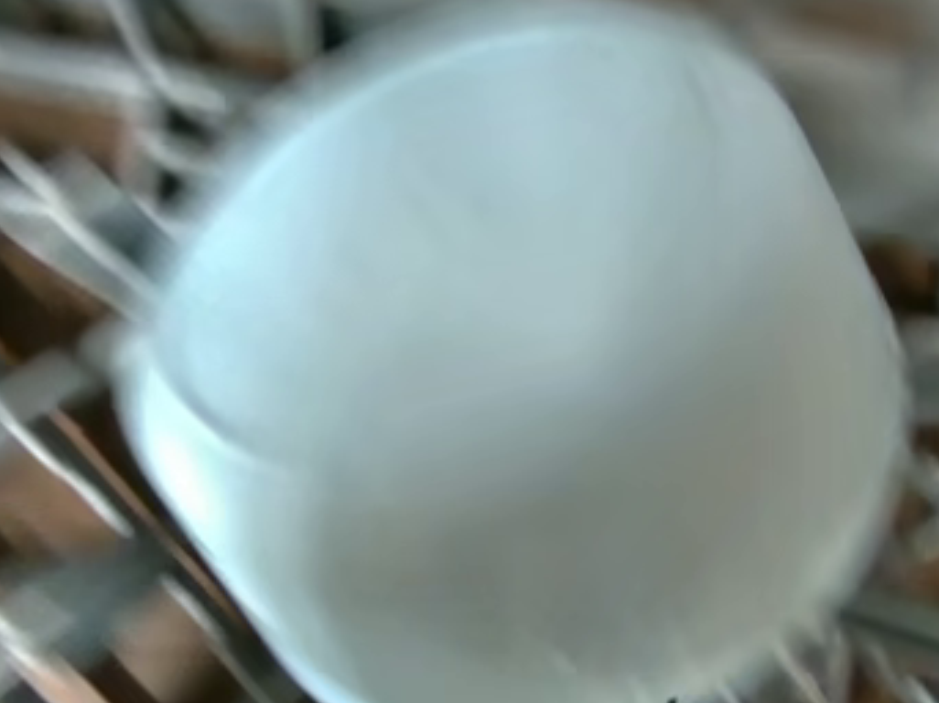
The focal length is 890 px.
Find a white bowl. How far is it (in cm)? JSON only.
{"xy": [520, 383], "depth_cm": 11.7}
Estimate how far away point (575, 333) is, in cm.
11.7
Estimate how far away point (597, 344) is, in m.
0.117
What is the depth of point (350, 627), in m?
0.120
